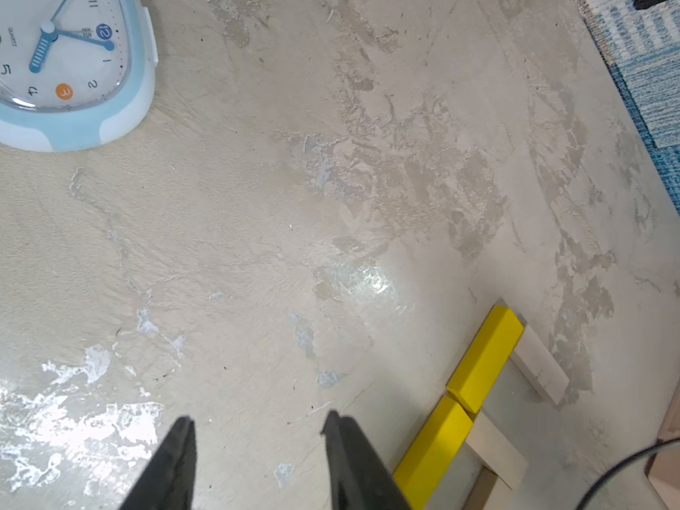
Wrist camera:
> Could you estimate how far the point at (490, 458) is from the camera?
It's about 37.8 cm away.
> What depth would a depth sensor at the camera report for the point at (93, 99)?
The point at (93, 99) sits about 16.6 cm away.
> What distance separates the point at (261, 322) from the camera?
I'd estimate 25.9 cm.
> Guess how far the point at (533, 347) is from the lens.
Around 40.2 cm.
